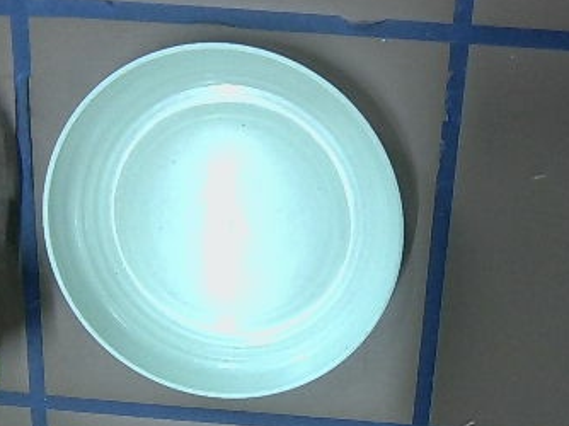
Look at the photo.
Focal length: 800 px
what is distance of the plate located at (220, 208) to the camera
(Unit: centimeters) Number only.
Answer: 44.6
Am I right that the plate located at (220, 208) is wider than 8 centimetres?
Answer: yep
